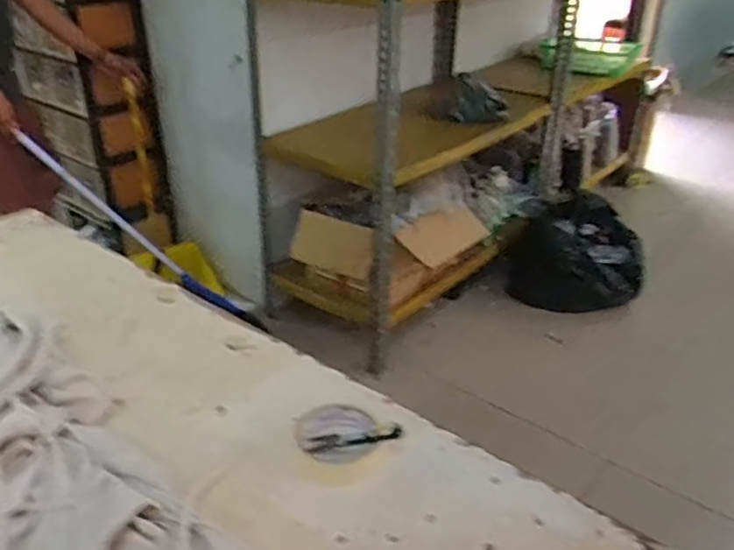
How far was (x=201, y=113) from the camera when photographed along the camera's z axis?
205.4 centimetres

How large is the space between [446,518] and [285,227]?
153.6 cm

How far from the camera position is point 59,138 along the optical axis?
220.7 cm

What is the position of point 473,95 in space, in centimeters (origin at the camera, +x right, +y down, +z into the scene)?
(33.5, -56.4, 204.0)

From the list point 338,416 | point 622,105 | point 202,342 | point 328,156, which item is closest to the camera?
point 338,416

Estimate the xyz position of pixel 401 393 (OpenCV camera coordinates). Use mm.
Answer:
(105, 361, 1968)

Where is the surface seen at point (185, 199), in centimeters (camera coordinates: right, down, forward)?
(-64.2, -26.8, 228.6)

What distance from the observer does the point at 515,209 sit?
2.283m

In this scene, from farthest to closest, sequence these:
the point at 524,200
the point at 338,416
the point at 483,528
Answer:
the point at 524,200, the point at 338,416, the point at 483,528

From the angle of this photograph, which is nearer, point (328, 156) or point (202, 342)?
point (202, 342)

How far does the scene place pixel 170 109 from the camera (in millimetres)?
2156

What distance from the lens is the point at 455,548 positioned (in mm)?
549

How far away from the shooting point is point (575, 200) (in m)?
2.422

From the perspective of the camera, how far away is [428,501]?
0.589 metres

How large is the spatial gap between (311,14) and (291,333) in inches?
40.64

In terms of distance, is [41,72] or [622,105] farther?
[622,105]

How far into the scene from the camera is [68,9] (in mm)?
1884

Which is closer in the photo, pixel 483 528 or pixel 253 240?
pixel 483 528

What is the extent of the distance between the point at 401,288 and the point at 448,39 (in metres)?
1.118

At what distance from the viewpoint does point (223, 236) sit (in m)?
2.235

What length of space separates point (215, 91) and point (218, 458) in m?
1.542

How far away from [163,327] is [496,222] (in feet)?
5.020

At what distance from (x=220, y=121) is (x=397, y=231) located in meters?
0.665
